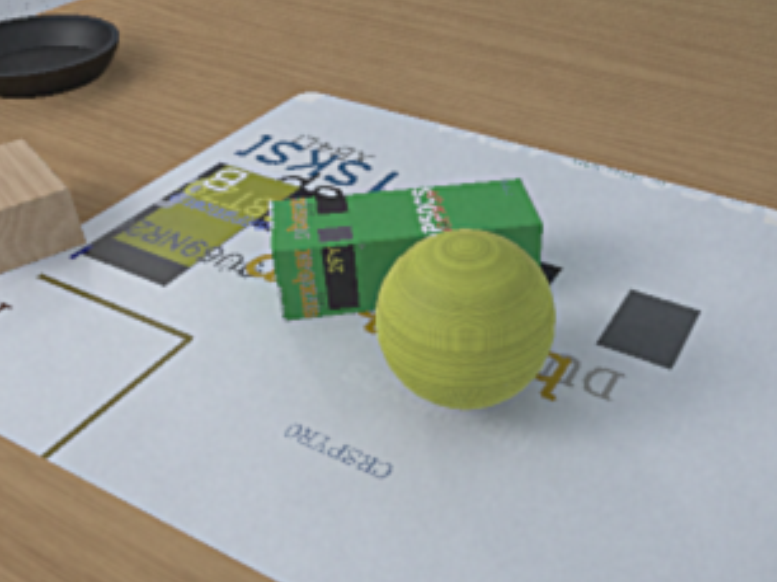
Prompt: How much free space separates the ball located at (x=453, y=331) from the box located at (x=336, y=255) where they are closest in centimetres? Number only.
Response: 2

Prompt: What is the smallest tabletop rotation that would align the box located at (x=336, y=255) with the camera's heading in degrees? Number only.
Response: 85

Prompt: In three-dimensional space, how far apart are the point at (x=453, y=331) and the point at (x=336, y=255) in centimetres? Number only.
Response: 9

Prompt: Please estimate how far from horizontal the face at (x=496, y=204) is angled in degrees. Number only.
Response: 0

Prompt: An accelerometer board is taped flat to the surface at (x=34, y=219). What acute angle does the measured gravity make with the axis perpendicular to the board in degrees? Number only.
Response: 90

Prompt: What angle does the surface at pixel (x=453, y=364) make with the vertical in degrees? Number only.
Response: 11

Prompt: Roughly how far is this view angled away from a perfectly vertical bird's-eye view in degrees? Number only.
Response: 53

